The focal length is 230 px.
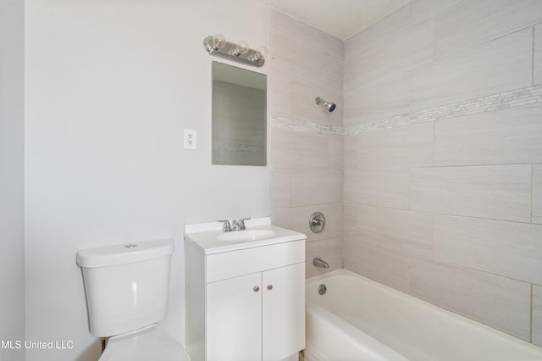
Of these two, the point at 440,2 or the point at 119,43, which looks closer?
the point at 119,43

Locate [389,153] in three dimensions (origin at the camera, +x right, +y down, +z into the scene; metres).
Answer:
(0.88, -0.20, 1.68)

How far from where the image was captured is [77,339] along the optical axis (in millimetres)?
1083

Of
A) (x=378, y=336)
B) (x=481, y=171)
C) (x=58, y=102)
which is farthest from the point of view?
(x=378, y=336)

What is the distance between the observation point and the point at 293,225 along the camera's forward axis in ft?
5.73

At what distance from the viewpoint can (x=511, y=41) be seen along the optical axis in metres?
1.14

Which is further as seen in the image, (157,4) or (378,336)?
(378,336)

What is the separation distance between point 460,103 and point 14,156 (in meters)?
2.18

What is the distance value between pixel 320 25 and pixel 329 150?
100 centimetres

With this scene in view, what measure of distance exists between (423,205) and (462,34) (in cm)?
103

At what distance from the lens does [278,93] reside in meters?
1.67

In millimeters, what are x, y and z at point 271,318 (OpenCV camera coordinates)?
(2, 727, 1199)

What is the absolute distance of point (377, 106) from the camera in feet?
5.80

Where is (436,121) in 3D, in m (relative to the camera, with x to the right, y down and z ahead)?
(1.03, -0.37, 1.42)

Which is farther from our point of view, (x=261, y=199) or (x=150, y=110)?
(x=261, y=199)

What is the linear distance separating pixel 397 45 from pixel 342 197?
1219 mm

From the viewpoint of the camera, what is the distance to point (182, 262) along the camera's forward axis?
4.40 ft

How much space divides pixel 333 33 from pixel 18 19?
1943mm

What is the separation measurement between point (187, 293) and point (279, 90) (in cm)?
147

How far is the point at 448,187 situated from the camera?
1370 mm

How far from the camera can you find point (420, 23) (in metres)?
1.50

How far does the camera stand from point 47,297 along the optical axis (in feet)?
3.36

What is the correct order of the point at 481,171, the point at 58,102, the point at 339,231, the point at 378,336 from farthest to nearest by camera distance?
1. the point at 339,231
2. the point at 378,336
3. the point at 481,171
4. the point at 58,102
